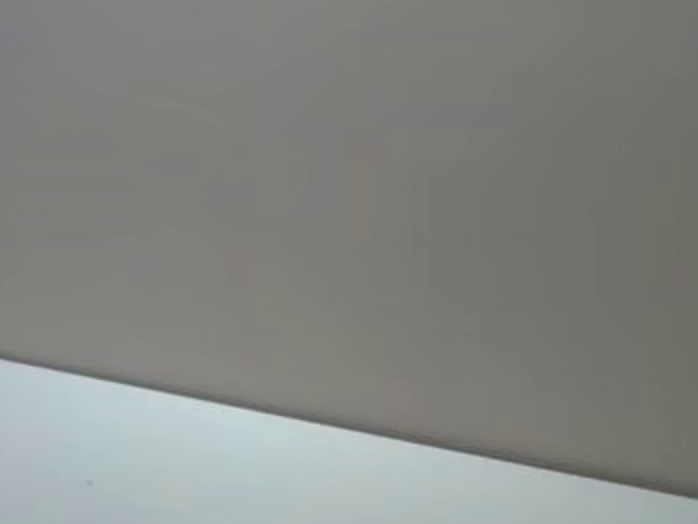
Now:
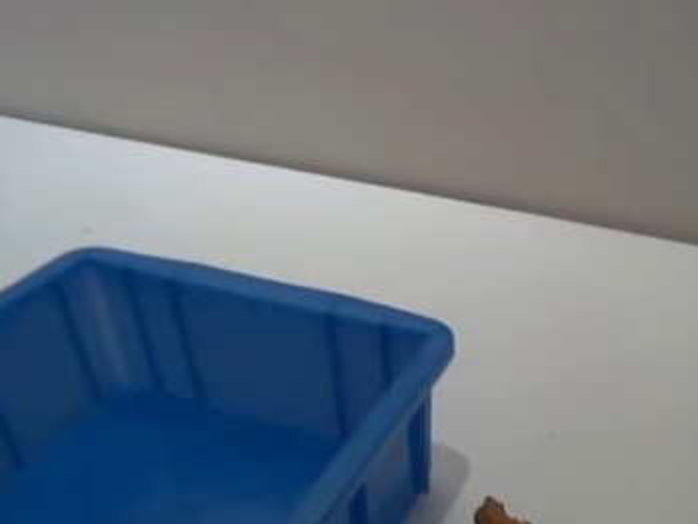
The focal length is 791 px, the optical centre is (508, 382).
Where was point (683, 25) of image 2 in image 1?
[599, 312]
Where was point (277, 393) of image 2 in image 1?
out of view
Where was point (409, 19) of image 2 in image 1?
[375, 300]
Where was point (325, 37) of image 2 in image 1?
[304, 311]
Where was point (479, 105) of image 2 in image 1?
[434, 367]
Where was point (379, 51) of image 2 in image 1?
[349, 323]
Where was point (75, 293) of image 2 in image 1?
out of view
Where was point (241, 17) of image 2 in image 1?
[233, 293]
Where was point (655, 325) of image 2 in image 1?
out of view
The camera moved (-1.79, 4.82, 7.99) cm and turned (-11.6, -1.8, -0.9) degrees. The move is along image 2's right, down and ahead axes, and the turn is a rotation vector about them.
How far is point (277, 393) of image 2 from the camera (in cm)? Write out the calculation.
In image 1: out of view, so can't triangulate
Estimated depth ≈ 34.3 cm
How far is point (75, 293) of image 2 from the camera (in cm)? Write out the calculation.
In image 1: out of view, so can't triangulate
Estimated depth ≈ 33.2 cm
